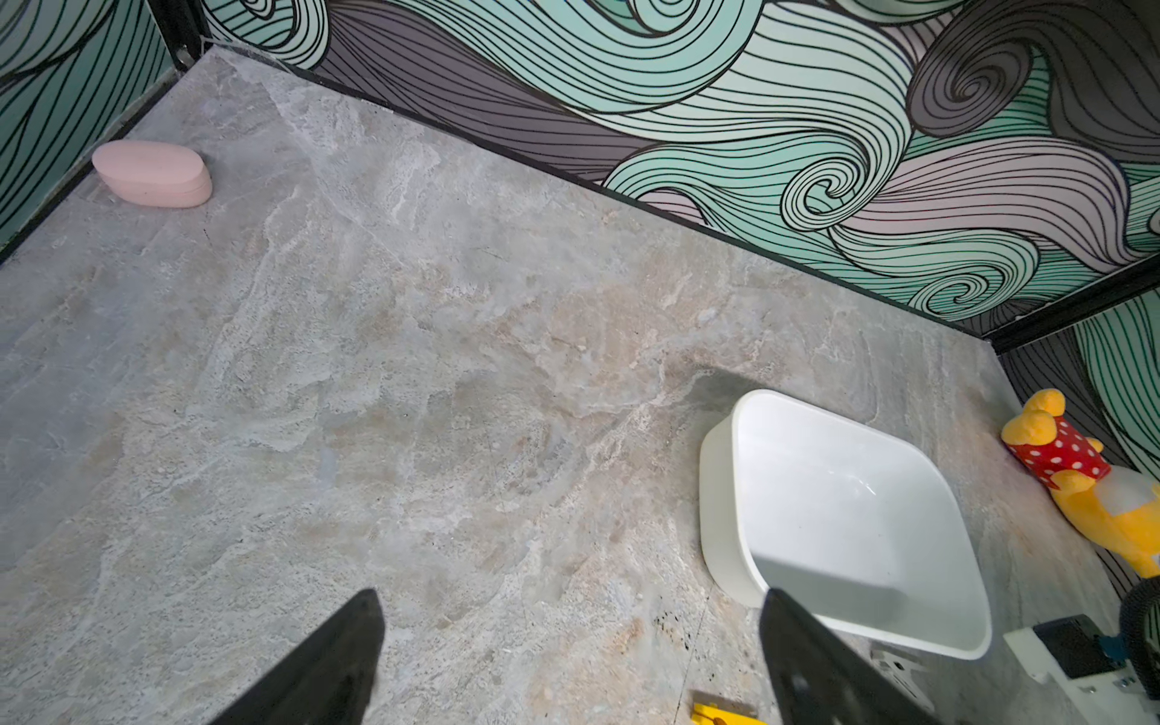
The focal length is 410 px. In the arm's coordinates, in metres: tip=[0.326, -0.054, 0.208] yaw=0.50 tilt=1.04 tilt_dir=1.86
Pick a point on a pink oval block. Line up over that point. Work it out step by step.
Pink oval block: at (159, 174)
Where the gripper would land: (468, 617)
Error right in the picture: about -0.256 m
Error up in the picture: about 0.258 m
Picture right, in the arm's axes = (cos(yaw), sin(yaw)) = (cos(0.50), sin(0.50)) = (0.878, 0.479)
Picture up, in the arm's axes = (-sin(yaw), cos(yaw)) = (-0.479, 0.878)
Move = error right * picture right + error up * picture up = -0.256 * (0.878, 0.479) + 0.258 * (-0.479, 0.878) = (-0.348, 0.104) m
New position = tip + move = (0.326, -0.054) + (-0.348, 0.104) = (-0.022, 0.050) m
Length of the move = sqrt((-0.348)^2 + 0.104^2) = 0.363 m
Lined up before the move (within 0.02 m)? 0.363 >= 0.02, so no
